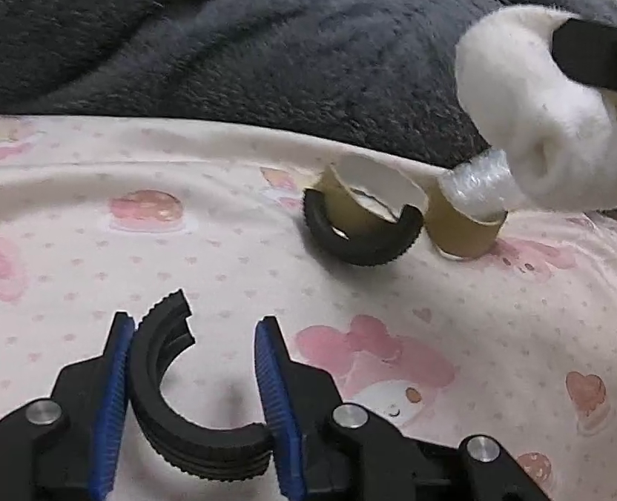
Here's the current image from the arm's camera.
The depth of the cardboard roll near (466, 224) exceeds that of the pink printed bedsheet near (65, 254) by 0.053 m.
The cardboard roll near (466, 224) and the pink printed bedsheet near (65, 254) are 0.174 m apart.
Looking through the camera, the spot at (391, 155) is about 0.240 m away.
